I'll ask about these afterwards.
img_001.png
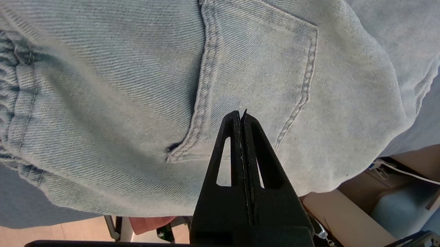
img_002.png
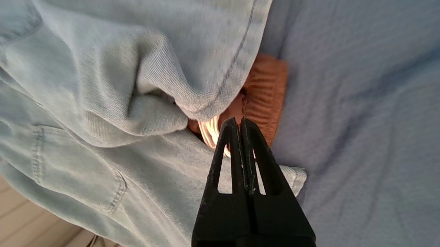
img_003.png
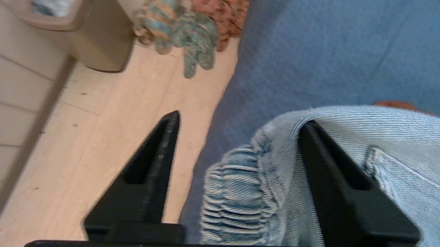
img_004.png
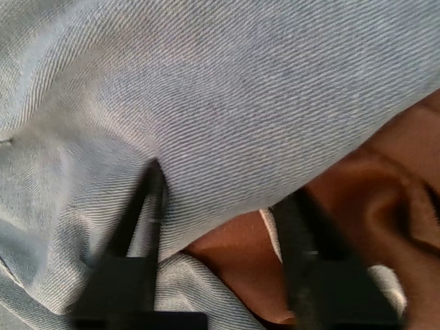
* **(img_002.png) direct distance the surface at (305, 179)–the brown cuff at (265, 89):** 0.114 m
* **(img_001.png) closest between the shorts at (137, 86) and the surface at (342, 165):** The shorts at (137, 86)
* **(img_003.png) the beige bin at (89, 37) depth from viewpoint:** 0.764 m
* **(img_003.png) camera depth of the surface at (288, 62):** 0.224 m
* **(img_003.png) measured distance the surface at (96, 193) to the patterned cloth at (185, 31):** 0.743 m
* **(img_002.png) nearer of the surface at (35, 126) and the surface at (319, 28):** The surface at (319, 28)
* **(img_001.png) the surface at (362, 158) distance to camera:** 0.288 m
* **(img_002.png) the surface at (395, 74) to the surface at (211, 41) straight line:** 0.164 m
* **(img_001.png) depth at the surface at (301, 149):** 0.261 m
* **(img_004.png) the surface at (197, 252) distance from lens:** 0.125 m
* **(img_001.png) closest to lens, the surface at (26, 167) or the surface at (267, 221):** The surface at (267, 221)
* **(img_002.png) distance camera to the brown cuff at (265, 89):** 0.209 m
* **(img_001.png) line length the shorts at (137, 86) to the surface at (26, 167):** 0.085 m
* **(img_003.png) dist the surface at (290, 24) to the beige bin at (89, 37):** 0.771 m
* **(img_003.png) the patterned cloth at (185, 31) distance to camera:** 0.938 m
